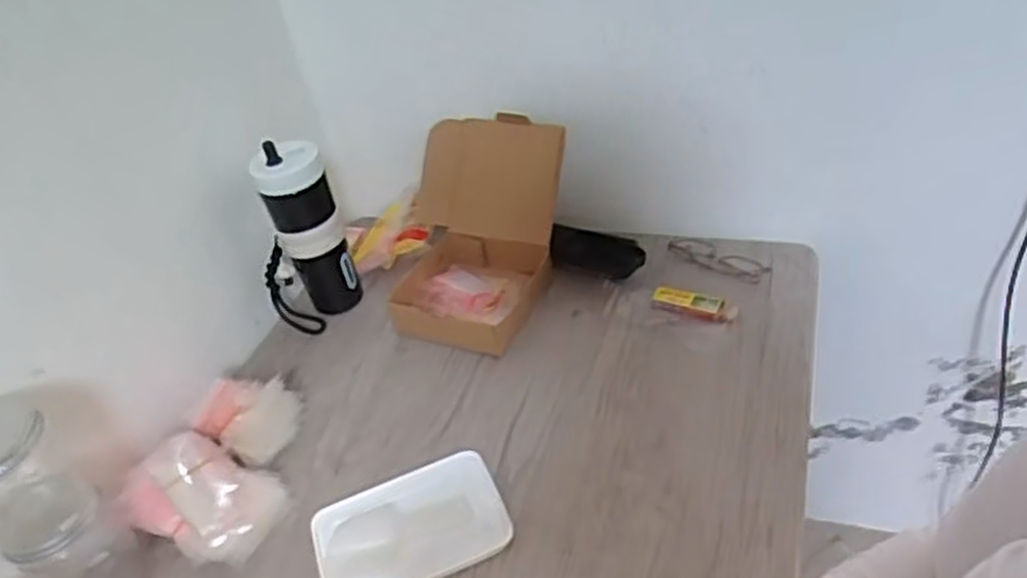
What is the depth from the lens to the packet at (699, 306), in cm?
96.5
